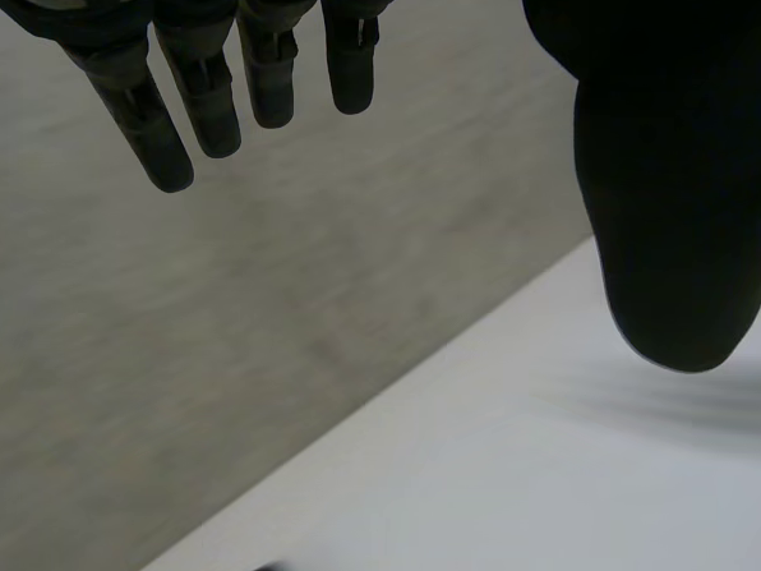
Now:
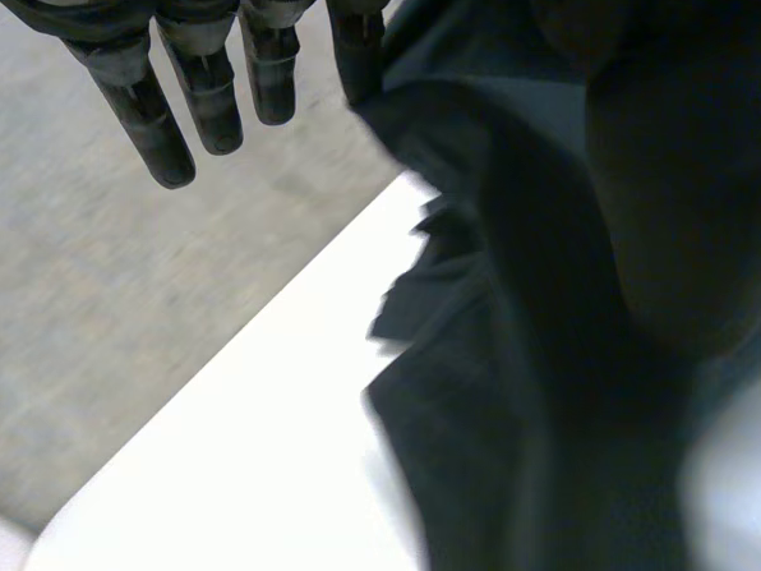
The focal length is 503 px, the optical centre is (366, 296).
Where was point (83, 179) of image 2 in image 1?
[110, 304]
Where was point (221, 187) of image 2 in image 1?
[252, 339]
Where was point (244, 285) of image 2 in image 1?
[248, 450]
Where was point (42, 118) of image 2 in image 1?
[89, 232]
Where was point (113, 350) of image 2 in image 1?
[75, 508]
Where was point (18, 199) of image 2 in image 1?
[29, 312]
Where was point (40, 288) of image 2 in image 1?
[15, 418]
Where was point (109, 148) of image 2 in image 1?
[148, 277]
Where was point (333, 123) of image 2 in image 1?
[377, 296]
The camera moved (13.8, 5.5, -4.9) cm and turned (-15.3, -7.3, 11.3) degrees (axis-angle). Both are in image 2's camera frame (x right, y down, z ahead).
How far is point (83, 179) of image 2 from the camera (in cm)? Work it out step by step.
Same point in image 1: (110, 304)
Lens distortion: small
With the camera's turn undone = (110, 304) rotated by (15.3, 7.3, -11.3) degrees = (175, 214)
Disparity in x = 175 - 83 = 92 px
Pixels from centre = 175 - 366 = -191 px
Depth = (focal length * move right - pixels from centre * move ahead) / disparity = (503 * 13.8 - (-191) * (-4.9)) / 92 = (6941.4 - 935.9) / 92 = 6005.5 / 92 = 65.3 cm
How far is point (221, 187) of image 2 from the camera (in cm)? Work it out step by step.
Same point in image 1: (252, 339)
Lens distortion: small
With the camera's turn undone = (252, 339) rotated by (15.3, 7.3, -11.3) degrees = (314, 220)
Disparity in x = 314 - 221 = 93 px
Pixels from centre = 314 - 366 = -52 px
Depth = (focal length * move right - pixels from centre * move ahead) / disparity = (503 * 13.8 - (-52) * (-4.9)) / 93 = (6941.4 - 254.8) / 93 = 6686.6 / 93 = 71.9 cm
